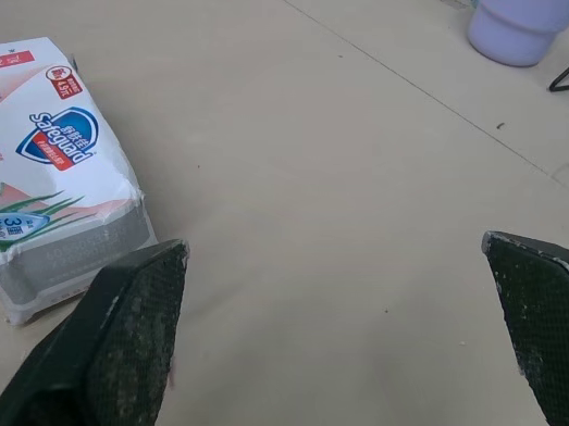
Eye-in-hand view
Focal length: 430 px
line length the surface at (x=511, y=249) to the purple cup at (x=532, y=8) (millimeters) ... 280
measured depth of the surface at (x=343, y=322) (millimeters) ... 162
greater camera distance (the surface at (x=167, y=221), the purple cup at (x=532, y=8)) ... purple cup at (x=532, y=8)
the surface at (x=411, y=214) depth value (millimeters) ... 203
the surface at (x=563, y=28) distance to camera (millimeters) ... 299
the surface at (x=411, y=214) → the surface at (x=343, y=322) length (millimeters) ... 70
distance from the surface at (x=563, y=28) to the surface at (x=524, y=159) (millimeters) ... 129
